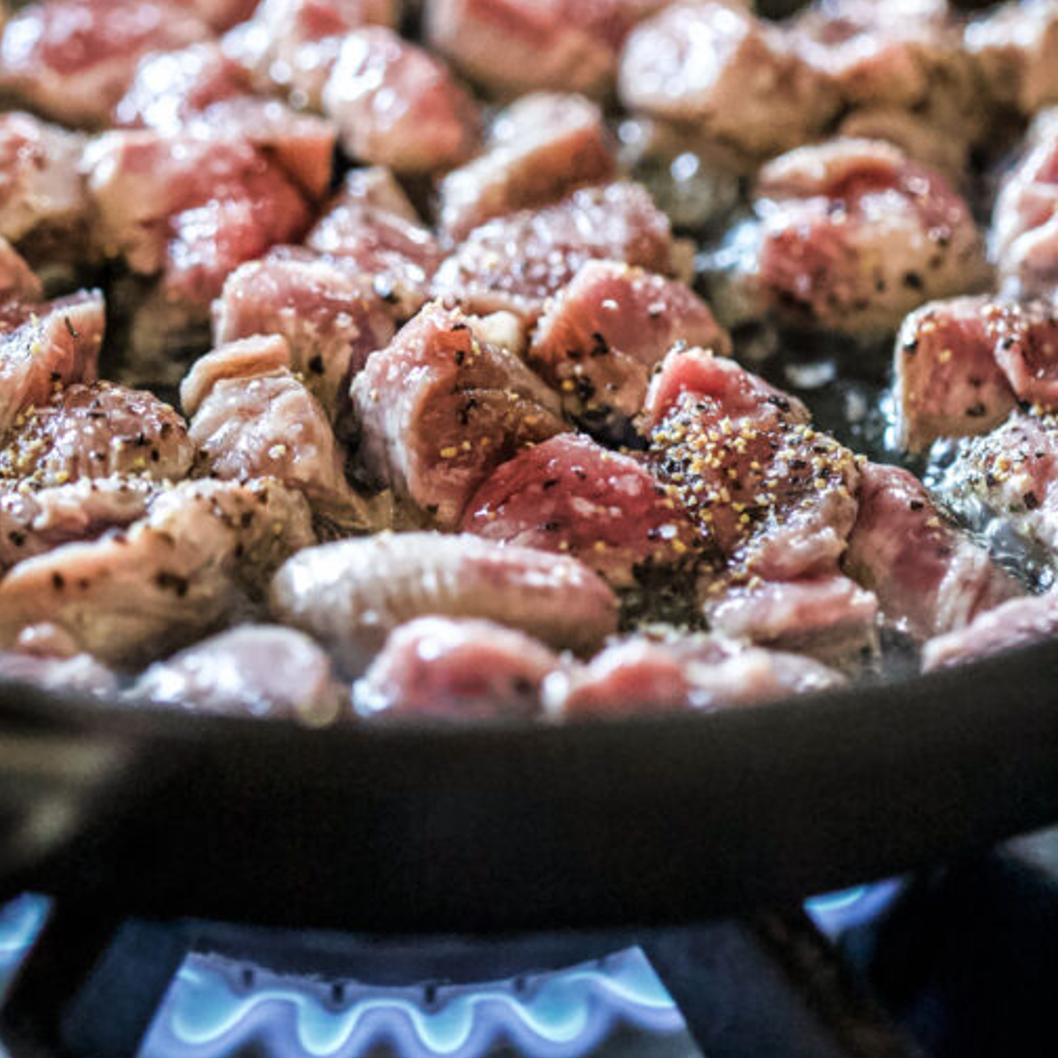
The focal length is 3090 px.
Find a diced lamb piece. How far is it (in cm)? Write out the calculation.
Position in the image: (441, 590)
Endpoints: (271, 590), (614, 595)
Size in pixels = √((614 − 271)² + (595 − 590)²) = 343 px
True size ≈ 4.9 cm
Distance from the camera = focal length × true size / size in pixels = 3090 × 4.9 / 343 = 44.1 cm
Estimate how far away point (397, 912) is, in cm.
40.5
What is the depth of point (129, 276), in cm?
54.0
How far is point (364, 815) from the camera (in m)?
0.39
